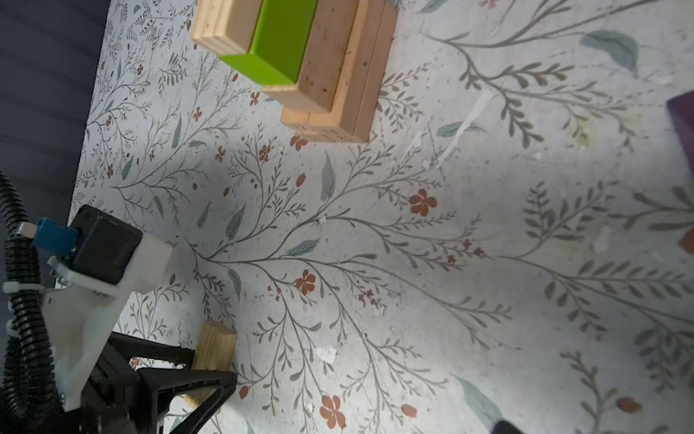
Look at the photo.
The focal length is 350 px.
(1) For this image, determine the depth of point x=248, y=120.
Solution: 28.9 cm.
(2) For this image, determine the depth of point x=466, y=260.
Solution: 17.6 cm.
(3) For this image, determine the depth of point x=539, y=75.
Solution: 17.4 cm.
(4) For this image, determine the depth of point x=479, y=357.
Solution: 16.5 cm.
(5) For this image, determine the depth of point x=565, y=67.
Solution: 16.9 cm.
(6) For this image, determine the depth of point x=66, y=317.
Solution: 16.4 cm.
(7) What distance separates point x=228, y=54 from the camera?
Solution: 16.2 cm.
